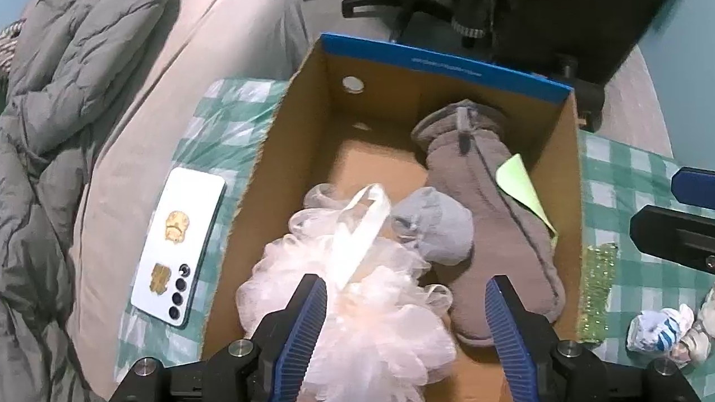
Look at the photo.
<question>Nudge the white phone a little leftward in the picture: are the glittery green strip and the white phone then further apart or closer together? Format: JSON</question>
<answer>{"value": "further apart"}</answer>
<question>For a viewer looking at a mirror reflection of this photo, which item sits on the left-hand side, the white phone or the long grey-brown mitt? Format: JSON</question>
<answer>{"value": "the long grey-brown mitt"}</answer>
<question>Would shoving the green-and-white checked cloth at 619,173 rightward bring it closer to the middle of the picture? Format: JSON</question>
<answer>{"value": "no"}</answer>
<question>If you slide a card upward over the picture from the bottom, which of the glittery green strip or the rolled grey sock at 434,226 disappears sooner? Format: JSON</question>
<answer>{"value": "the glittery green strip"}</answer>
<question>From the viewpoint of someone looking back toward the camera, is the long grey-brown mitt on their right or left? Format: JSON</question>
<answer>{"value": "left"}</answer>
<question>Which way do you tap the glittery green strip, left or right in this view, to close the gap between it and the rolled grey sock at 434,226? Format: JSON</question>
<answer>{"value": "left"}</answer>
